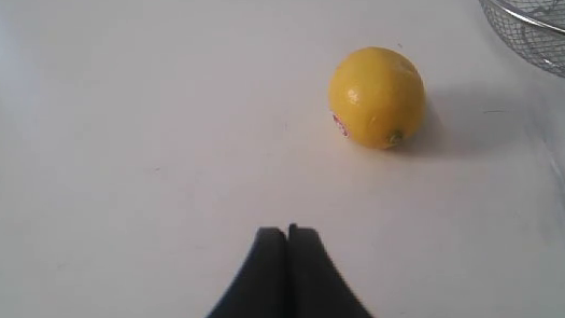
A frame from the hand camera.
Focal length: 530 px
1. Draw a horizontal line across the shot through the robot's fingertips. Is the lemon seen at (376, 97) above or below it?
Above
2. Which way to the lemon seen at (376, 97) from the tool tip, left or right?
Right
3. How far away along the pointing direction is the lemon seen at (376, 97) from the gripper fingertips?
6.9 in
